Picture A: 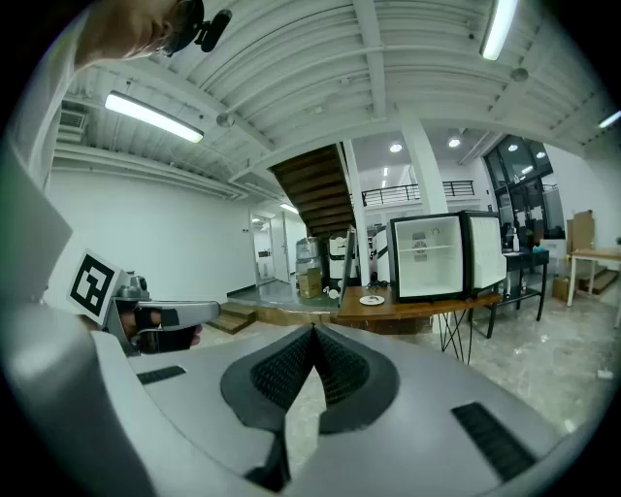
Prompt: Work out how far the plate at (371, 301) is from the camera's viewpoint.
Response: about 0.99 m

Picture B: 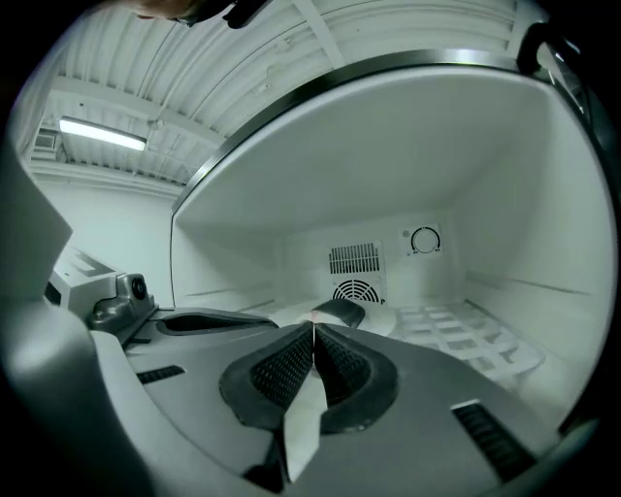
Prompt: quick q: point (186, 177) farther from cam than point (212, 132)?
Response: yes

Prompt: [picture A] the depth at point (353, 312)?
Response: about 0.89 m

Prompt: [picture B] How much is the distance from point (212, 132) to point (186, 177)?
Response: about 1.52 m

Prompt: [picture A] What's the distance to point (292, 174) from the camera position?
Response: about 3.18 m

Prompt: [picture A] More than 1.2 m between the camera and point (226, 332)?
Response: yes

